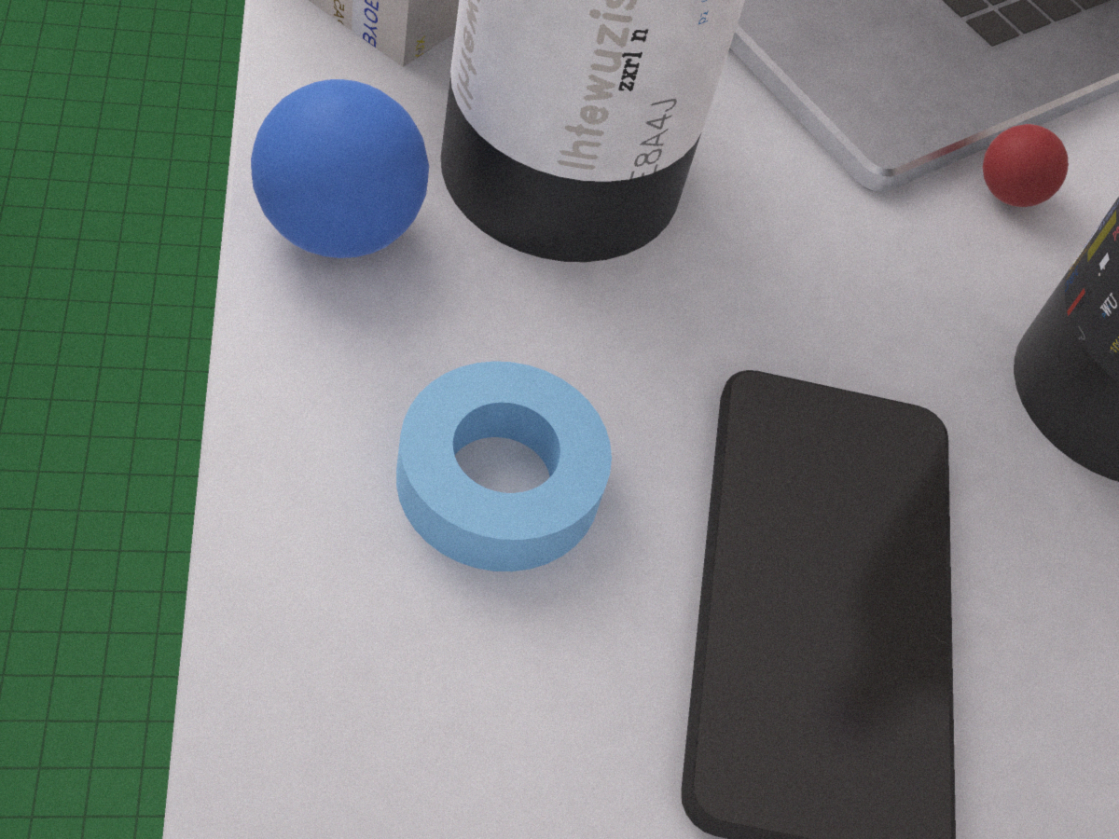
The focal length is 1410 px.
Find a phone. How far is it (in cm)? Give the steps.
Location: (823, 620)
Edge pixels: (699, 604), (950, 604)
Size in pixels = 950 - 699 = 251 px
Actual size: about 7.7 cm
Distance = focal length * actual size / size in pixels = 1410 * 7.7 / 251 = 43.3 cm
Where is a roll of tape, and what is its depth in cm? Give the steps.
Location: (478, 511)
Edge pixels: (401, 433), (601, 499)
Size in pixels = sqrt((601 - 401)^2 + (499 - 433)^2) = 211 px
Actual size: about 6.2 cm
Distance = focal length * actual size / size in pixels = 1410 * 6.2 / 211 = 41.4 cm
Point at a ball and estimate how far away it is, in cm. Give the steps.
Location: (1025, 165)
Edge pixels: (995, 195), (1055, 135)
Size in pixels = sqrt((1055 - 995)^2 + (195 - 135)^2) = 85 px
Actual size: about 3.0 cm
Distance = focal length * actual size / size in pixels = 1410 * 3.0 / 85 = 49.8 cm
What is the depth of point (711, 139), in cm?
53.3
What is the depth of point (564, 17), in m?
0.404
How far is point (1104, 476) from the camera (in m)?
0.470
